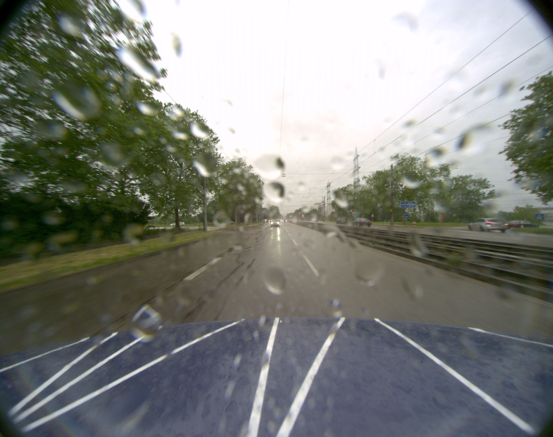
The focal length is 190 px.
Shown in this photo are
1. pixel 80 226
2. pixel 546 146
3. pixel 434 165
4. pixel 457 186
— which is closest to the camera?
pixel 80 226

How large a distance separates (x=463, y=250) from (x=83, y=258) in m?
17.5

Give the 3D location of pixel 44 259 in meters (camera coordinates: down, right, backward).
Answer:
(1.84, -10.97, -9.16)

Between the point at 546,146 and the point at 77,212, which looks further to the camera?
the point at 546,146

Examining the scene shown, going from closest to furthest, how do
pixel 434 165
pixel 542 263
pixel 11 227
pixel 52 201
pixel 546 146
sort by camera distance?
pixel 542 263
pixel 11 227
pixel 52 201
pixel 546 146
pixel 434 165

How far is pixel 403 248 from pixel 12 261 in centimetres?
1902

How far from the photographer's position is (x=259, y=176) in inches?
2376

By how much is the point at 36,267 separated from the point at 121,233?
42.6 ft

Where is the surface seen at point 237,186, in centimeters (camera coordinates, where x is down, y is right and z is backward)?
(-960, -1131, -5426)

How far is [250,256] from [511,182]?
26701 mm

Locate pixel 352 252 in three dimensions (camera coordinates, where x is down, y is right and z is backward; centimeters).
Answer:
(148, 350, -902)

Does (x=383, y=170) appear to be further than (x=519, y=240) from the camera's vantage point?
Yes

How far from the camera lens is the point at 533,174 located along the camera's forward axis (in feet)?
56.7

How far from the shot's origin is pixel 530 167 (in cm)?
2058

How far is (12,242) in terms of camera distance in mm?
10387

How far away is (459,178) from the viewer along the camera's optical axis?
192 ft

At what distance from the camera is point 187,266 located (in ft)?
24.0

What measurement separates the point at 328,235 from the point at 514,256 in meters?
10.6

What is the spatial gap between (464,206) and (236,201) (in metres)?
67.9

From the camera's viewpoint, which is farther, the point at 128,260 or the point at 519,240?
the point at 519,240

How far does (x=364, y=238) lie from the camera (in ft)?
49.7

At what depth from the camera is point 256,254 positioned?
936cm

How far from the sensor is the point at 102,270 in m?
6.72
